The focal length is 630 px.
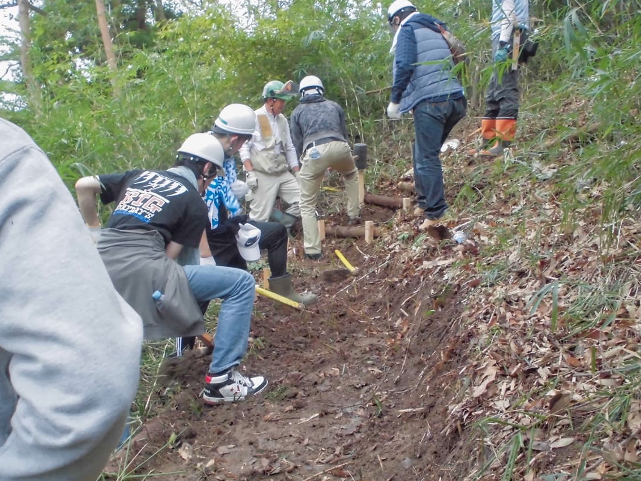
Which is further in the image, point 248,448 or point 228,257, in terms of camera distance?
point 228,257

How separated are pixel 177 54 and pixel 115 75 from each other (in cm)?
121

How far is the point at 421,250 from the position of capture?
5.90m

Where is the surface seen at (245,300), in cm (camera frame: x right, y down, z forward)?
(-52, 42, 434)

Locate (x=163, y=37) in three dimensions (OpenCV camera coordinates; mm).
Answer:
(-2918, -3763, 11605)

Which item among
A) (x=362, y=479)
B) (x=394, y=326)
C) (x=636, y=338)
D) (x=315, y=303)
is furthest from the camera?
(x=315, y=303)

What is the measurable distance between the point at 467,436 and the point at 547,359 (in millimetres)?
536

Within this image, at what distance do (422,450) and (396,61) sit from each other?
3785 mm

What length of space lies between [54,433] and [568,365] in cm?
252

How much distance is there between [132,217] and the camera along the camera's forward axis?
3946 mm

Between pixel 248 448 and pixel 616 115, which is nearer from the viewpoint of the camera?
pixel 616 115

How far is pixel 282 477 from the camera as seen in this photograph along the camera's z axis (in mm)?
3534

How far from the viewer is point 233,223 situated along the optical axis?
5288 mm

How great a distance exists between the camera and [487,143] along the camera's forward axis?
22.6 ft

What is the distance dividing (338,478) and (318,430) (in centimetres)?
57

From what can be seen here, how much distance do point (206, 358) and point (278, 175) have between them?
363 centimetres

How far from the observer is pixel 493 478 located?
2.51m

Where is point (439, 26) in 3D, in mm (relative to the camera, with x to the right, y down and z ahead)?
(1141, -2056, 5991)

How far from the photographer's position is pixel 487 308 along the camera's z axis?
3.88 metres

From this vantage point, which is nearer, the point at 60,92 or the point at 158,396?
the point at 158,396

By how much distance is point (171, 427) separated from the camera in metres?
4.10

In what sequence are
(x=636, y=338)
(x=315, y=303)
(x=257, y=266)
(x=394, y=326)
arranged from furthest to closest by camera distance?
(x=257, y=266), (x=315, y=303), (x=394, y=326), (x=636, y=338)

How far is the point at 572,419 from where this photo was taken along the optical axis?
2.57 meters
